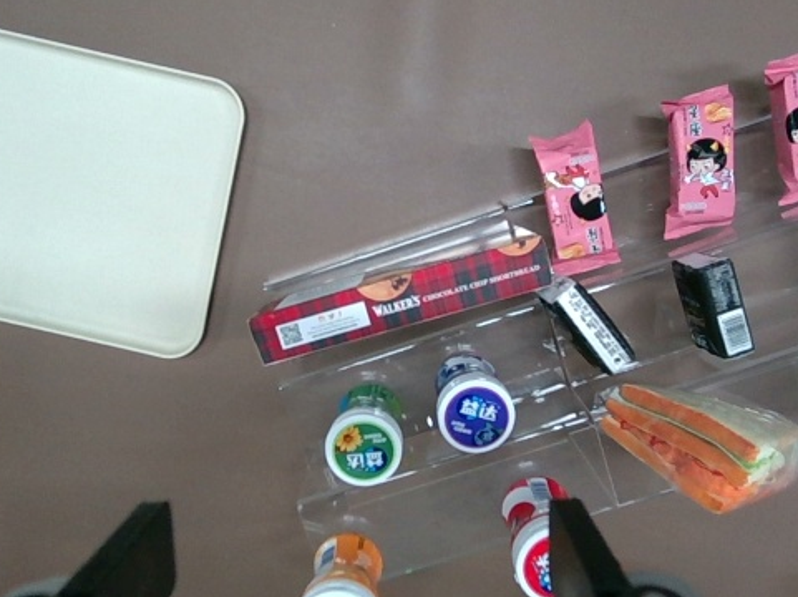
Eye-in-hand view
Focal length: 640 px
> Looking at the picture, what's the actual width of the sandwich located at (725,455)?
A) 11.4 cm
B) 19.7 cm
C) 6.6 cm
C)
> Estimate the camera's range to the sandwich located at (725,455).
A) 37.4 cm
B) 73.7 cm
A)
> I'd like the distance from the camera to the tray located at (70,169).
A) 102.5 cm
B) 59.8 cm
B)
